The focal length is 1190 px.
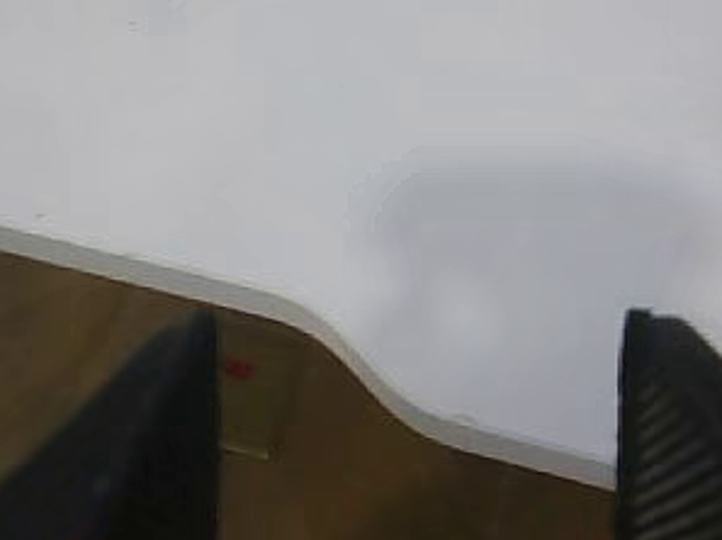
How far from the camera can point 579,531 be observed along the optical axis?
1159 millimetres

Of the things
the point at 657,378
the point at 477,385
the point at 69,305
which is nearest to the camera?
the point at 657,378

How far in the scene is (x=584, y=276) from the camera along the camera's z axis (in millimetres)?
355

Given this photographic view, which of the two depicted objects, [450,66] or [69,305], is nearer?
[450,66]

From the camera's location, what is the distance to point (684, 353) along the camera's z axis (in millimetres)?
108

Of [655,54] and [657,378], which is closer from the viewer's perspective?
[657,378]

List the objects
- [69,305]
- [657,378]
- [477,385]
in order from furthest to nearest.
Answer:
[69,305]
[477,385]
[657,378]

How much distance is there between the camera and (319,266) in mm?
361

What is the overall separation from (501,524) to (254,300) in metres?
0.853

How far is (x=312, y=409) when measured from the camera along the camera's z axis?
1.238m

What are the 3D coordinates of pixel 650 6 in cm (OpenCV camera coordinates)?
(10.2, -9.3, 41.0)

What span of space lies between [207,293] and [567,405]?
0.372 ft

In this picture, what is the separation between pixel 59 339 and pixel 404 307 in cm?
96.4

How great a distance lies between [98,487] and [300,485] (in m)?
1.127

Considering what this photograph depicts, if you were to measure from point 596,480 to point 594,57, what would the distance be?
146 millimetres

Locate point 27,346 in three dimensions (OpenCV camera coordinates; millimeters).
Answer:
(-339, 76, 1256)

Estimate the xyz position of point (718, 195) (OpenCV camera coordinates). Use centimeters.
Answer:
(11.2, -2.3, 36.7)

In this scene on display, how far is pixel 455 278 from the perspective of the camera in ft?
1.169

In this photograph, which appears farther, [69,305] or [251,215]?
[69,305]

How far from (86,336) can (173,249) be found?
0.923 m

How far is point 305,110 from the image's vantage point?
39.1 cm

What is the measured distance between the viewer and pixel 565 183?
0.372 m

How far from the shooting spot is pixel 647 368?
107mm
